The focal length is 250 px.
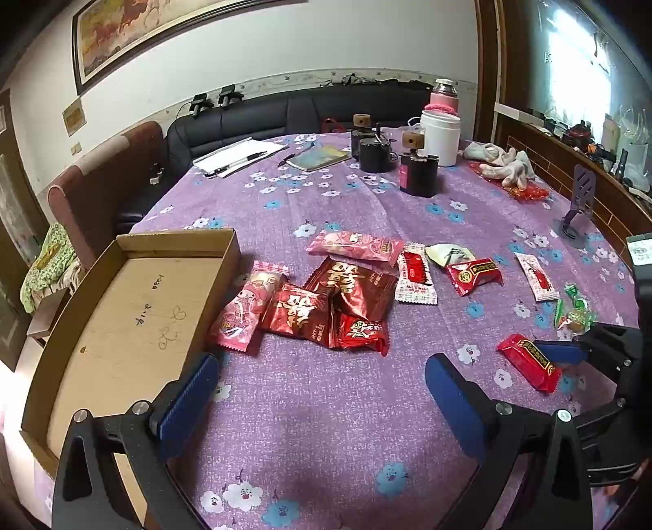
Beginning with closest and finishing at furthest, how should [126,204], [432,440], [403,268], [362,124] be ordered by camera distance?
[432,440] < [403,268] < [362,124] < [126,204]

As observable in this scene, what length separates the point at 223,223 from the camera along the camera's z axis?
1.056 ft

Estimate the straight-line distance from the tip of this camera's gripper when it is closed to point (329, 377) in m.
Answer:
0.055

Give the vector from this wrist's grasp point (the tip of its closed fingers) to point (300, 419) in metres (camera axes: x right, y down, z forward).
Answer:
(-0.015, 0.059, 0.021)

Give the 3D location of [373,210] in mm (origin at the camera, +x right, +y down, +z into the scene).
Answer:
(67, -91, 312)

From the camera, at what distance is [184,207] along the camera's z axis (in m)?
0.374

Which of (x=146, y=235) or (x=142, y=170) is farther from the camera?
(x=142, y=170)

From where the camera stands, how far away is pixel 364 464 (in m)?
0.126

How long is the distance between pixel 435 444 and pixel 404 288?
132mm

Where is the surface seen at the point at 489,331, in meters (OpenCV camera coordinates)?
(0.147, 0.045, 0.182)

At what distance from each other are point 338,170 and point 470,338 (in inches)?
14.23

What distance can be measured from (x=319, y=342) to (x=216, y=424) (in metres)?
0.102

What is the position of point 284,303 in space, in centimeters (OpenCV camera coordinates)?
(-3.1, 1.8, 20.2)

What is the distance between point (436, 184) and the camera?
0.355 meters

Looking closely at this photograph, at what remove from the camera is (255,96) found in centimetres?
125.4

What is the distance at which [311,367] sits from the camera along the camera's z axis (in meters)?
0.179

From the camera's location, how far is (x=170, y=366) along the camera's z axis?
0.175 meters

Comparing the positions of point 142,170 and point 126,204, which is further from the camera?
point 142,170

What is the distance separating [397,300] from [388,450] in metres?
0.123

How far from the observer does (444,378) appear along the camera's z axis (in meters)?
0.087

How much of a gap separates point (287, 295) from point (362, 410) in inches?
4.23

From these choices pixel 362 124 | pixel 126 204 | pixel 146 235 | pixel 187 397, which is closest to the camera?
pixel 187 397

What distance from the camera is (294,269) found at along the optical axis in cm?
25.2

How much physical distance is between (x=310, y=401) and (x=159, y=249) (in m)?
0.259

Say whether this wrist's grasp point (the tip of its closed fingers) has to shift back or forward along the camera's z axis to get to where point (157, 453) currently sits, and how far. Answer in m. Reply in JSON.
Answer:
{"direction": "back", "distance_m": 0.085}

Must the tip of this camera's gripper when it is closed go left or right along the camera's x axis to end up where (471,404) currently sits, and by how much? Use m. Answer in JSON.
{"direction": "right", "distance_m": 0.051}

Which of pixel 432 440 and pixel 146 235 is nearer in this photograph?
pixel 432 440
